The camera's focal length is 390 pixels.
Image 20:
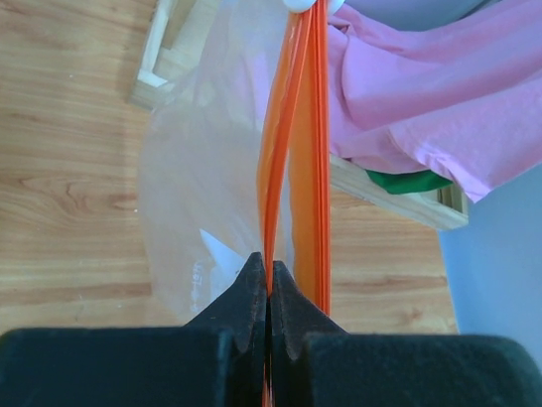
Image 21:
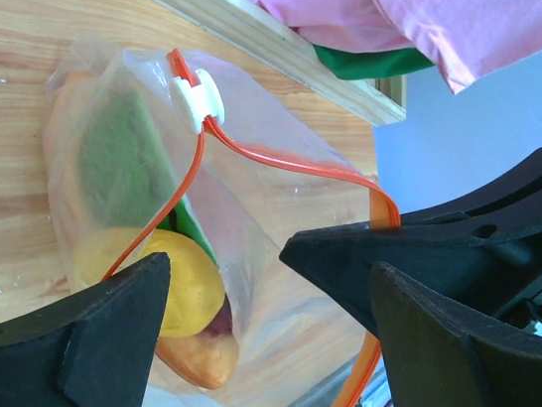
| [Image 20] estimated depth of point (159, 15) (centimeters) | 44.4 |
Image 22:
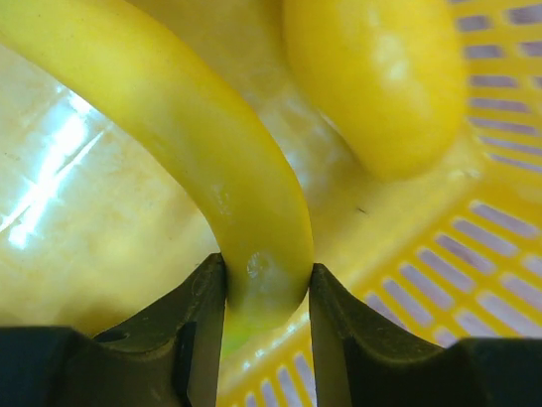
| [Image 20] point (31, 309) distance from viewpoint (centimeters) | 33.9 |
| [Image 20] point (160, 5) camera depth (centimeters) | 44.8 |
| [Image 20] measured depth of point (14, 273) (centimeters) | 34.1 |
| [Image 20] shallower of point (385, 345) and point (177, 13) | point (385, 345) |
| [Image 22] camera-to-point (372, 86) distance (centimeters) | 15.4 |
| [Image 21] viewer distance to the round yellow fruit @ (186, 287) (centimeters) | 22.1 |
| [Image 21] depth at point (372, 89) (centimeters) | 54.4 |
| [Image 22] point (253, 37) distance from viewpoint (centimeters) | 18.9 |
